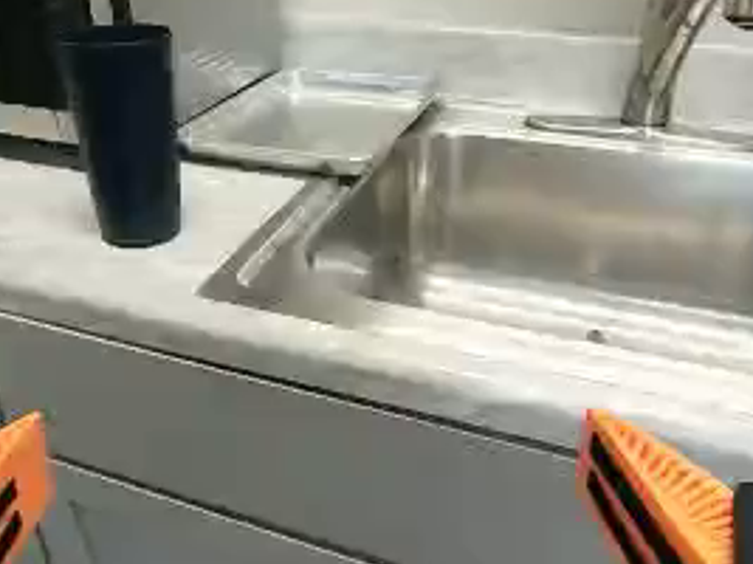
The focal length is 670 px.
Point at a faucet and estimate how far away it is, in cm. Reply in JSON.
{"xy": [678, 29], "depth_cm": 68.1}
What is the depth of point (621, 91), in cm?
85.2
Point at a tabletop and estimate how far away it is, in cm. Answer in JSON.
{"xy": [15, 243], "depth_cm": 57.9}
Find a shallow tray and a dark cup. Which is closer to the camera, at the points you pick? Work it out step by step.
Shallow tray: pixel (311, 125), depth ~ 82.1 cm
Dark cup: pixel (128, 133), depth ~ 51.5 cm
Comparison: 51.5 < 82.1
Answer: dark cup
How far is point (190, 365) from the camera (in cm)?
50.2
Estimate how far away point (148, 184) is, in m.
0.545
